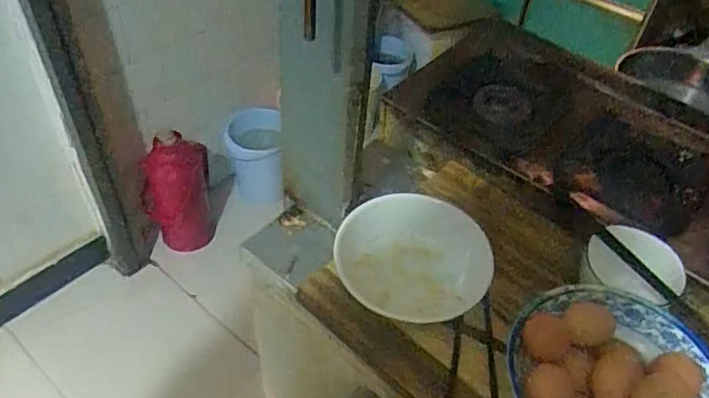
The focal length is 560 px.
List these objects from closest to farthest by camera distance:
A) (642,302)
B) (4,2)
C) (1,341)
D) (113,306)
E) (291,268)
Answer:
(642,302)
(291,268)
(4,2)
(1,341)
(113,306)

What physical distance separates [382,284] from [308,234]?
0.423 ft

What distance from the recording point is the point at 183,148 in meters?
1.591

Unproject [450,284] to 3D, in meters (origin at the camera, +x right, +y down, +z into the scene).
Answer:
(0.103, 0.092, 0.601)

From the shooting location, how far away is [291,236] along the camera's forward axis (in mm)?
699

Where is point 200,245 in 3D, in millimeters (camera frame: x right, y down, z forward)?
(-472, 141, 1706)

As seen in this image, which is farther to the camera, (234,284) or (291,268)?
(234,284)

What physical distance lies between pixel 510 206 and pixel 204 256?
111.9 cm

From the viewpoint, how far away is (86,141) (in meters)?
1.360

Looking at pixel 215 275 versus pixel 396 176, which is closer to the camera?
pixel 396 176

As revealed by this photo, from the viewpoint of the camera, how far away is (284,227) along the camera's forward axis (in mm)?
705

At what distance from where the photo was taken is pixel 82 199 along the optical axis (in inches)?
58.30

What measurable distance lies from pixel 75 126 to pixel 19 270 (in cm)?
44.8

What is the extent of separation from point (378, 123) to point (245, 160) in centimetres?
97.4

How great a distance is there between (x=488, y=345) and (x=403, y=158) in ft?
1.079

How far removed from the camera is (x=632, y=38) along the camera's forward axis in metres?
1.963

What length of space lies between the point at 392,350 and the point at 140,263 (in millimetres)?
1220

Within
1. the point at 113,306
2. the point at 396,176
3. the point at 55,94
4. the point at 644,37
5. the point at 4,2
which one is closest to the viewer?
the point at 396,176

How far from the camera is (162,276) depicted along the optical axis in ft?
5.350

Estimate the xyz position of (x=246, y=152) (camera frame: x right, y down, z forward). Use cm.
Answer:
(-34.2, -14.6, 176.0)

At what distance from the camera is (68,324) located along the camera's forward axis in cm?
156.4

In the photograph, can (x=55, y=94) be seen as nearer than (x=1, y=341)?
Yes

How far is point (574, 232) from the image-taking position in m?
0.733
